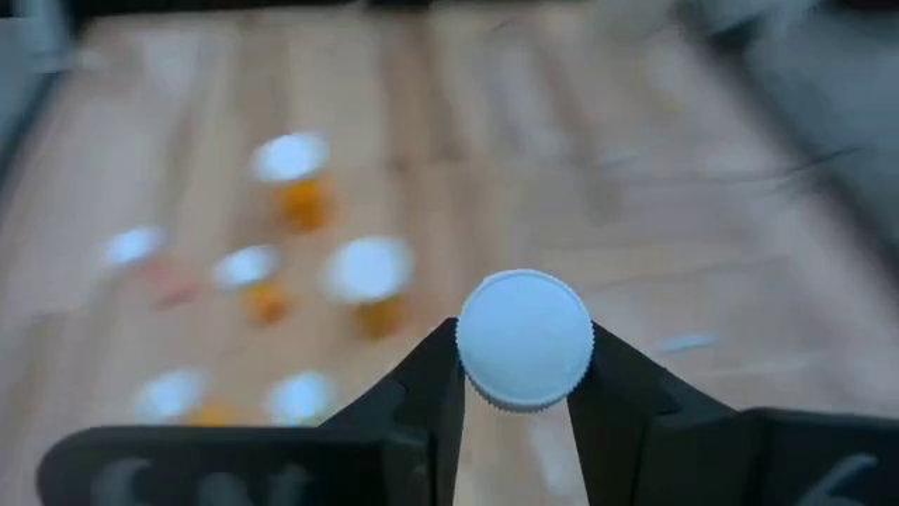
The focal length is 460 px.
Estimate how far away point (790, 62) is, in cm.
56.1
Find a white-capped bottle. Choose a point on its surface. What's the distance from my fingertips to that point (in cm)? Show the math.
Where the fingertips would meet: pixel (495, 332), depth ~ 10.9 cm
White-capped bottle: pixel (524, 339), depth ~ 8.1 cm
Forward = object depth - fingertip depth = 8.1 - 10.9 = -2.8 cm
Right of the fingertips ~ 0.3 cm
Down from the fingertips ~ -0.3 cm
Distance = sqrt(forward**2 + right**2 + down**2) = sqrt((-2.8)**2 + 0.3**2 + (-0.3)**2) = 2.8 cm
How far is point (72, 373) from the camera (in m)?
0.296
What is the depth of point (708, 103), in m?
0.505
